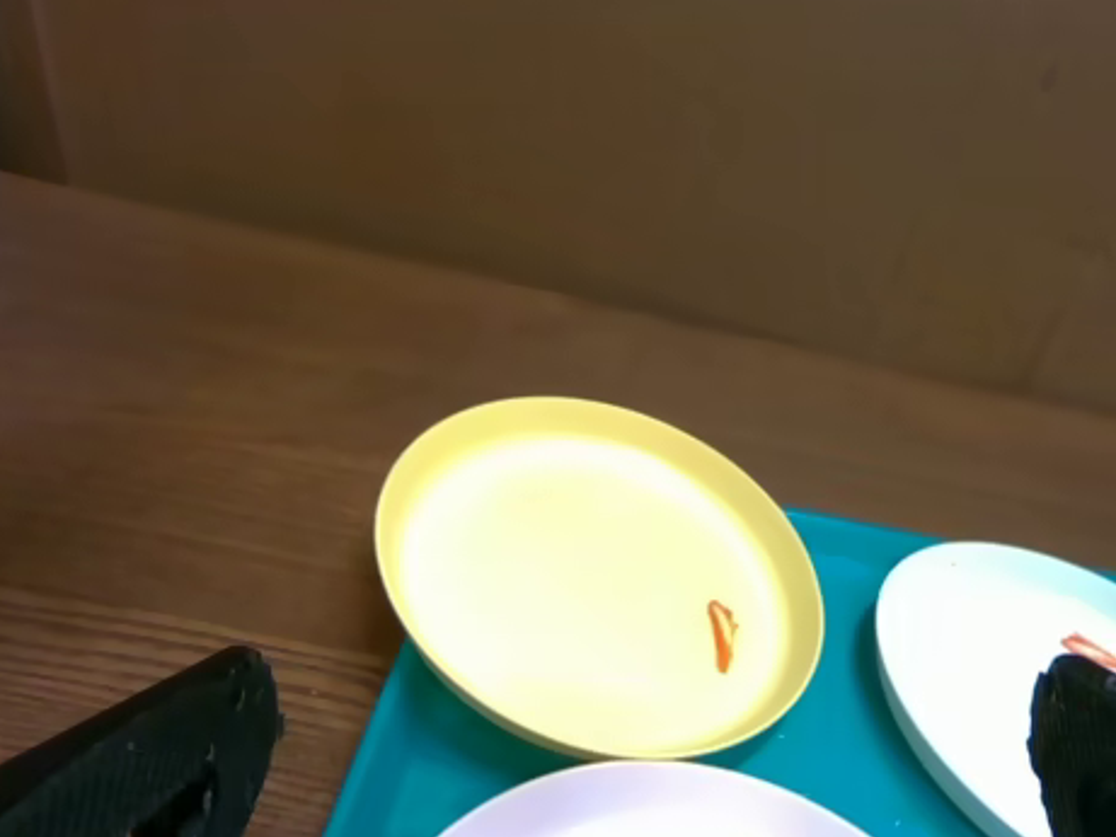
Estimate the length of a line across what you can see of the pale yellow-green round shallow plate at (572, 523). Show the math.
Real size ≈ 18.0 cm
Opposite edges: (388, 477), (804, 684)
Size in the image = √((804 - 388)² + (684 - 477)²) = 465 px
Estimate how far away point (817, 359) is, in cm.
61.5
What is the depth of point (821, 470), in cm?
47.4
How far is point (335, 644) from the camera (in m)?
0.29
